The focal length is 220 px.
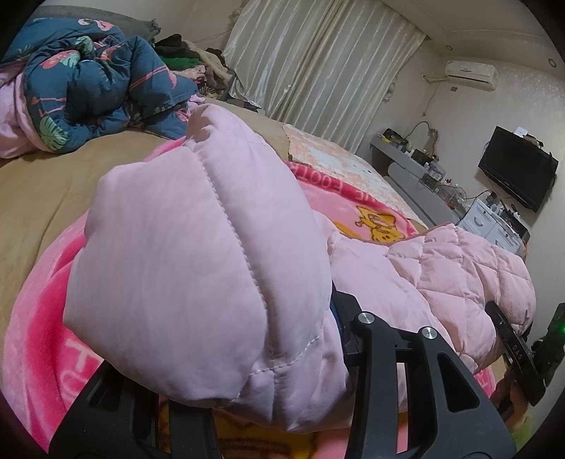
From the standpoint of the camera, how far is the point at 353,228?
0.56 metres

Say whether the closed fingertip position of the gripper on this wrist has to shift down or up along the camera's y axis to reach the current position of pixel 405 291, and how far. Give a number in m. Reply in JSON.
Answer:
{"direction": "down", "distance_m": 0.022}

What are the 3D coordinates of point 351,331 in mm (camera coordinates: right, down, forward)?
(26, 40, 72)

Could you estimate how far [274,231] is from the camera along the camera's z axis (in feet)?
0.20

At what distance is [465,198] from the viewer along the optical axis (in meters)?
1.49

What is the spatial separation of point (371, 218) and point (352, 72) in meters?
2.43

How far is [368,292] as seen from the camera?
0.477ft

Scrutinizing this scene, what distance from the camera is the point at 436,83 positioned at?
1983 millimetres

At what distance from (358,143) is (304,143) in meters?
1.79

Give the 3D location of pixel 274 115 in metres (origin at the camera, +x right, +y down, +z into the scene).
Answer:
(-0.089, -1.331, 2.418)

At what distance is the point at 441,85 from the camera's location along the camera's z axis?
1.90 metres

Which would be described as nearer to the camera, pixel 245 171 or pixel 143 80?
pixel 245 171

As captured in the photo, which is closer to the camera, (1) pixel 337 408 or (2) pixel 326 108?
(1) pixel 337 408

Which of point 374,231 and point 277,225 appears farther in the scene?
point 374,231

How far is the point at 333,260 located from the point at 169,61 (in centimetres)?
207.5

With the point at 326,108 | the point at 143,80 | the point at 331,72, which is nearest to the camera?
the point at 143,80

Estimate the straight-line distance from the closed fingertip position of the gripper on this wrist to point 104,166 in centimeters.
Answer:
50.1

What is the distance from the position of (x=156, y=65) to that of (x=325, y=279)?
2.499 feet

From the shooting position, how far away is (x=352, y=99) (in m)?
2.35

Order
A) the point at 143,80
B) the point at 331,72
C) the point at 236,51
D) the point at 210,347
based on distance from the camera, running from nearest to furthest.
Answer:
the point at 210,347 → the point at 143,80 → the point at 236,51 → the point at 331,72

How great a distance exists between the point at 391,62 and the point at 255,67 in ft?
5.75

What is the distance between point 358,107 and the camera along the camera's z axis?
2397 mm

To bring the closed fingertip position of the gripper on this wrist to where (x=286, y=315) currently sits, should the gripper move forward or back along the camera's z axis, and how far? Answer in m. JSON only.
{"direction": "back", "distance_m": 0.075}

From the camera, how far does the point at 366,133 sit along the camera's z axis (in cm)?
265.1

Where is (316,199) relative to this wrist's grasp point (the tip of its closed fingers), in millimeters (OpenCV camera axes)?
(97, -106, 478)

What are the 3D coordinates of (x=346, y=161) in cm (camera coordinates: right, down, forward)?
(41.8, -41.1, 132.1)

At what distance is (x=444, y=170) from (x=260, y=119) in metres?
1.96
